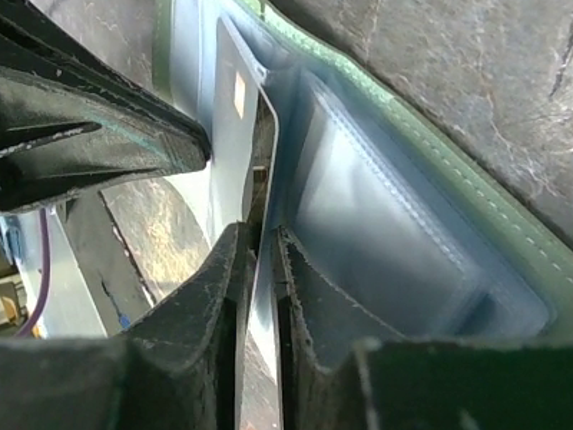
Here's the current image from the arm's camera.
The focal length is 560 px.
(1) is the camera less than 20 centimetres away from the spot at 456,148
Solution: yes
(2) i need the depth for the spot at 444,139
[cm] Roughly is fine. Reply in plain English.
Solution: 11 centimetres or so.
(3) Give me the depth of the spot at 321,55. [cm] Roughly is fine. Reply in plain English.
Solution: The spot at 321,55 sits about 13 centimetres away.
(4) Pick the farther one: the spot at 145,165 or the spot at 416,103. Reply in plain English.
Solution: I think the spot at 145,165.
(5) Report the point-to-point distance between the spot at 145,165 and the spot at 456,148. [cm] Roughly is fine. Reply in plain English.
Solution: Approximately 11 centimetres.
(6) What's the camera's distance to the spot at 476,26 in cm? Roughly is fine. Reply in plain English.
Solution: Estimated at 10 centimetres.
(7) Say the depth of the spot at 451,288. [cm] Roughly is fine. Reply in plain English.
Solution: Roughly 11 centimetres.
